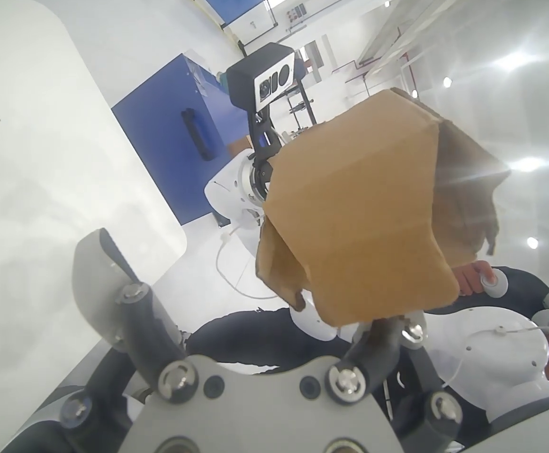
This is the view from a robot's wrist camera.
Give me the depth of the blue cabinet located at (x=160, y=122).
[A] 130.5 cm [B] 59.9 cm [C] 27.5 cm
B
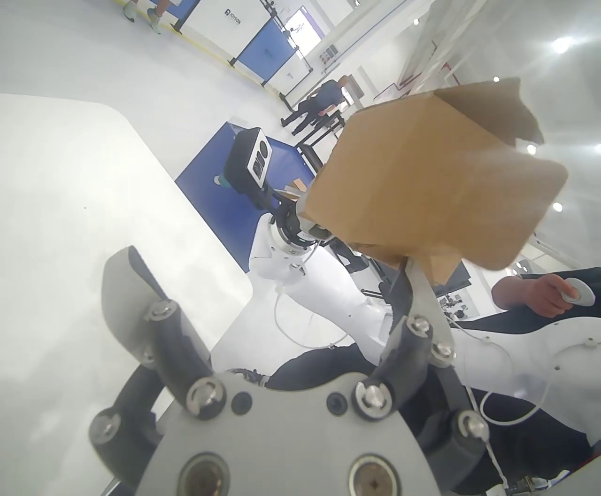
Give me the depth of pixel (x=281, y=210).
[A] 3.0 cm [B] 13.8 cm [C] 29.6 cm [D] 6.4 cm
C
